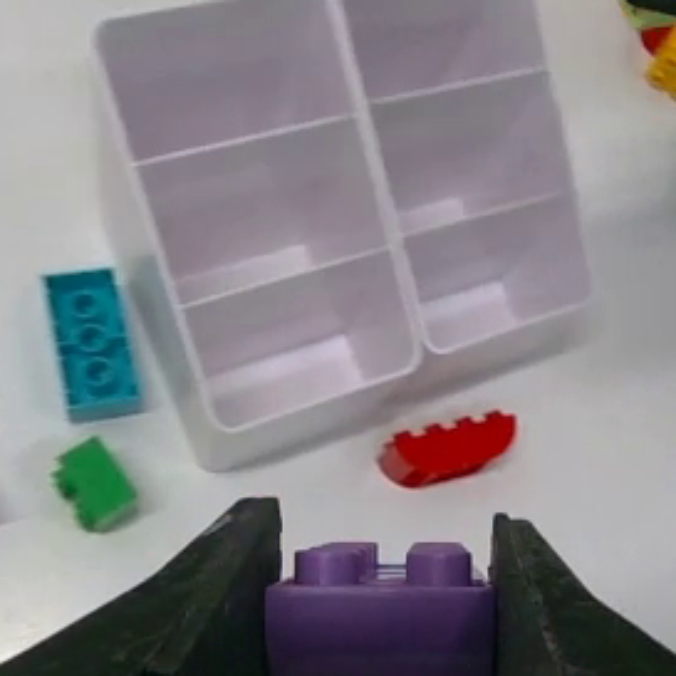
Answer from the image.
* **the small green brick located at (90, 476) - width (centimetres):** 2.4
* **deeper of the small green brick located at (90, 476) and the purple brick located at (360, 635):** small green brick
* **the small green brick located at (90, 476) length (centimetres):** 3.6
